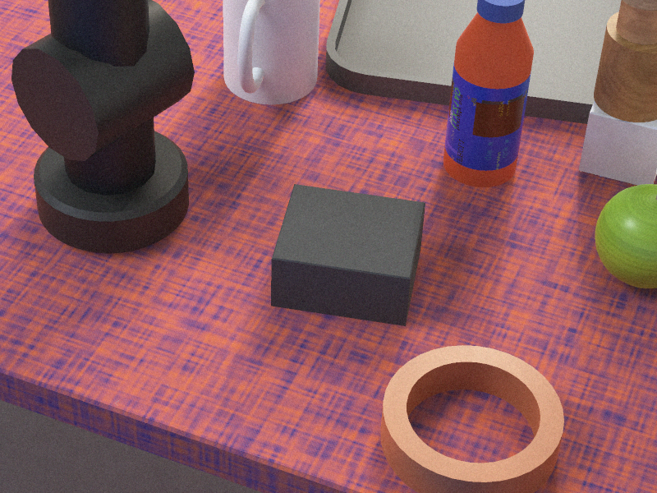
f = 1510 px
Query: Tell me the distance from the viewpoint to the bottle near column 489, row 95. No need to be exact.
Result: about 987 millimetres
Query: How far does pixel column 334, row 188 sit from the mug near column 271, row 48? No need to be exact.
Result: about 115 millimetres
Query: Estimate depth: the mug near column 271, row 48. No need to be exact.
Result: about 1067 millimetres
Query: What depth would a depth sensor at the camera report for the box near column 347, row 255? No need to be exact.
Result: about 922 millimetres
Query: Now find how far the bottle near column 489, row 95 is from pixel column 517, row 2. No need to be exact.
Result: about 66 millimetres
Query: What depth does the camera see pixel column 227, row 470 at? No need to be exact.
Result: about 872 millimetres
